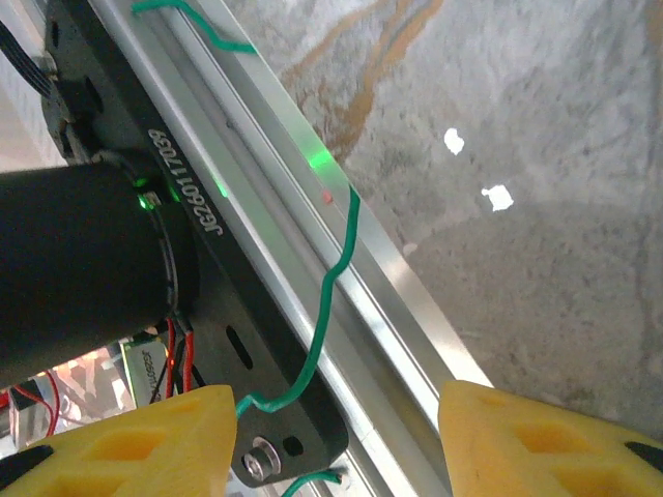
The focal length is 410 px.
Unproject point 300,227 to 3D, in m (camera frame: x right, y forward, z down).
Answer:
(-0.010, 0.128, -0.007)

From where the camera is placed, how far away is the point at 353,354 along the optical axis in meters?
0.120

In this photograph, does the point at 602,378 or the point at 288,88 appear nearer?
the point at 602,378

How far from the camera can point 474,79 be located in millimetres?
69

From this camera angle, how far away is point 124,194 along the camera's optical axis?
0.125 metres

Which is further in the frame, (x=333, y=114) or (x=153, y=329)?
(x=153, y=329)

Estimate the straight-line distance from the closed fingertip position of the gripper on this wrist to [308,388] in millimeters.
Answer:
28

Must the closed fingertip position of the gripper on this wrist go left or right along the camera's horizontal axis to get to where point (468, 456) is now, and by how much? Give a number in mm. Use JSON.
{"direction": "right", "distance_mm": 24}

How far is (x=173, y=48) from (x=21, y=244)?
0.284 ft

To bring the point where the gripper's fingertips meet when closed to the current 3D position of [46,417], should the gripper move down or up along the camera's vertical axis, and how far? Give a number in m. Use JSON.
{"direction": "down", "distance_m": 0.170}

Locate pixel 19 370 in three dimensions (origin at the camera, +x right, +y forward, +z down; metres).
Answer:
(-0.084, 0.107, 0.032)

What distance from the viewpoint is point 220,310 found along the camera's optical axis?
13.2 centimetres

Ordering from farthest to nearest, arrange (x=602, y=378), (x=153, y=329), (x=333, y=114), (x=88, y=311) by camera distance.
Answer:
(x=153, y=329), (x=88, y=311), (x=333, y=114), (x=602, y=378)

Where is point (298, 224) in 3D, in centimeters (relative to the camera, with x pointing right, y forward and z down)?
(-1.1, 12.9, -0.8)

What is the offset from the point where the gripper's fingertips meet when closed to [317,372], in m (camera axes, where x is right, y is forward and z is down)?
(-0.006, 0.029, 0.002)

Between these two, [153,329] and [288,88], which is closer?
[288,88]

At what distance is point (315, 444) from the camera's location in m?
0.117

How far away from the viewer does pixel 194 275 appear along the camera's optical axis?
133mm

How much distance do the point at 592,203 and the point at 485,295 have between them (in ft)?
0.083

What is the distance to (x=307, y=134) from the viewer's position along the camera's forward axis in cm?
11.7

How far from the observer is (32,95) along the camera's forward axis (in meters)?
0.219

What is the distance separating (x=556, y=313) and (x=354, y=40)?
6.5cm

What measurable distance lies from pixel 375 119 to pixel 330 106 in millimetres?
12

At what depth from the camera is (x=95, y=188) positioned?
122 millimetres

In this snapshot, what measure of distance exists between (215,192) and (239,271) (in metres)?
0.028

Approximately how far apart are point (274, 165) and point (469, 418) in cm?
9.1

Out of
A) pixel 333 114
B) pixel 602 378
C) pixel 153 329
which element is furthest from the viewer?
pixel 153 329
